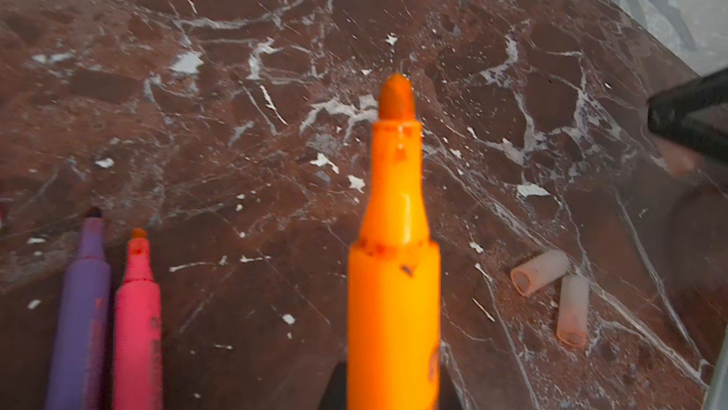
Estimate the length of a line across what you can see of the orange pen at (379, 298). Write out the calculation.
Physical span ≈ 1.4 cm
Edge pixels: (348, 298), (439, 300)
Span in the image = √((439 − 348)² + (300 − 298)²) = 91 px
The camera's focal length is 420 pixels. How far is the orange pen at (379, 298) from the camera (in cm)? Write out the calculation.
Depth = focal length × physical span / span in the image = 420 × 1.4 / 91 = 6.5 cm
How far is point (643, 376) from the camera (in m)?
0.24
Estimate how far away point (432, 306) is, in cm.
6.6
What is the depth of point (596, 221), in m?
0.31
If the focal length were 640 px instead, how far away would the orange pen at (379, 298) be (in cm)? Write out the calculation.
Depth = focal length × physical span / span in the image = 640 × 1.4 / 91 = 9.8 cm
